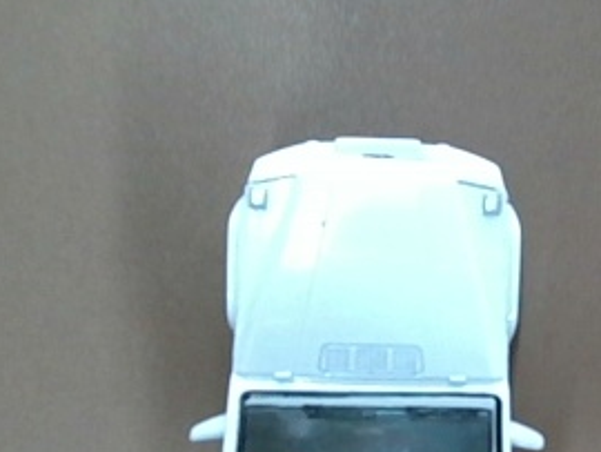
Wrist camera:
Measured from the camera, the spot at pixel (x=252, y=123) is 17.4 centimeters away.
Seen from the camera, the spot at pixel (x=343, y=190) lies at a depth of 13.7 centimeters.
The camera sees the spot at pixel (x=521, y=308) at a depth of 16.9 centimeters.
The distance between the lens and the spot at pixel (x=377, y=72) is 17.1 centimeters.
